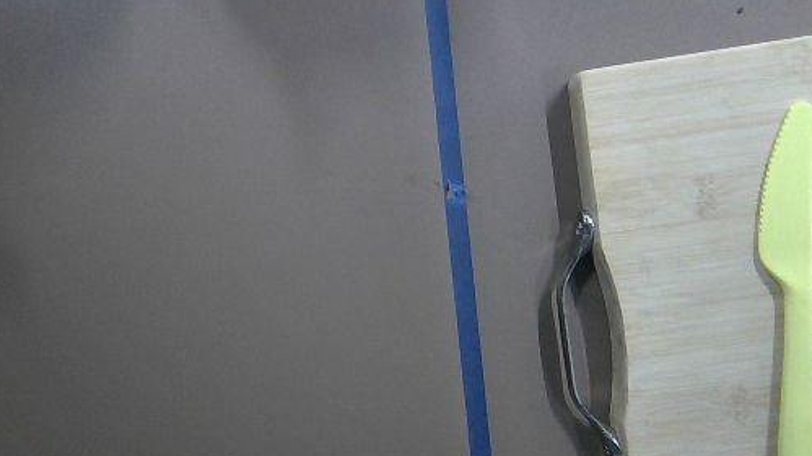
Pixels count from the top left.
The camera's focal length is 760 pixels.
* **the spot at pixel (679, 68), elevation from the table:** 16 millimetres
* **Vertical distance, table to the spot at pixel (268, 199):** 0 millimetres
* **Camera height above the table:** 348 millimetres
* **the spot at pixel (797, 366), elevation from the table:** 19 millimetres
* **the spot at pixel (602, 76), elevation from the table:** 15 millimetres
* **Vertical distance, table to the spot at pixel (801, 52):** 17 millimetres
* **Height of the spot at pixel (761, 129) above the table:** 17 millimetres
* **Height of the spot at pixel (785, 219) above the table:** 18 millimetres
